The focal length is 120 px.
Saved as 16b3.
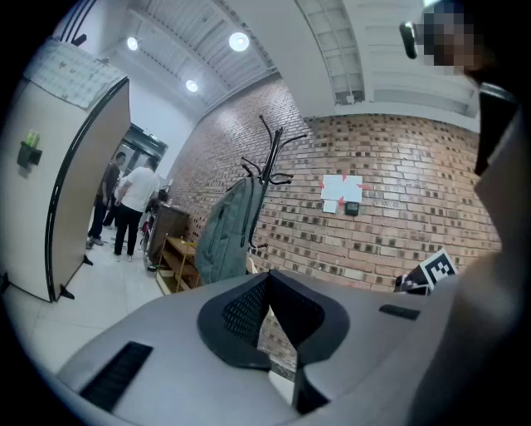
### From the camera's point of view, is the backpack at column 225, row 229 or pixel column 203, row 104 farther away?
Pixel column 203, row 104

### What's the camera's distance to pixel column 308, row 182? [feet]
3.1 feet

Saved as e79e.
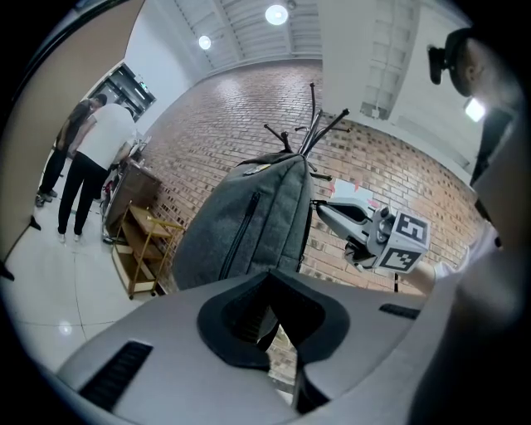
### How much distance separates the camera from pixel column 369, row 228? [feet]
0.6 feet

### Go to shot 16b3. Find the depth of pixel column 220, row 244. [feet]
1.1 feet

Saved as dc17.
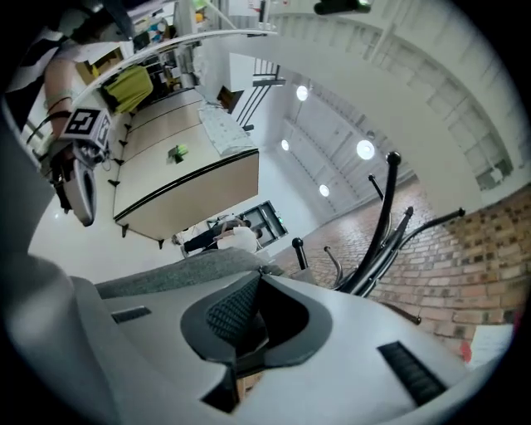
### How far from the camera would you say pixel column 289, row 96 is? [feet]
11.9 feet

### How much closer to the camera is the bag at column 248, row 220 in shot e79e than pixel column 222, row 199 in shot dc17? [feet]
4.6 feet

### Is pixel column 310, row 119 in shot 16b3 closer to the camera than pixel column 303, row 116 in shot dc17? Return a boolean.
True

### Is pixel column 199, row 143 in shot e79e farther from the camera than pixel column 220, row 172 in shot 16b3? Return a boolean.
False

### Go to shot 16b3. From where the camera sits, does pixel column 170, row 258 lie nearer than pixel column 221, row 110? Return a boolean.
True

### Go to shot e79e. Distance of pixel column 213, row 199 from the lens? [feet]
0.8 feet

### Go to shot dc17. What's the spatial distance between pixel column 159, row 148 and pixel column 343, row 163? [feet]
15.9 feet

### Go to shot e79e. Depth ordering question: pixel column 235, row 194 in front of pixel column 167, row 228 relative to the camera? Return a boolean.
True

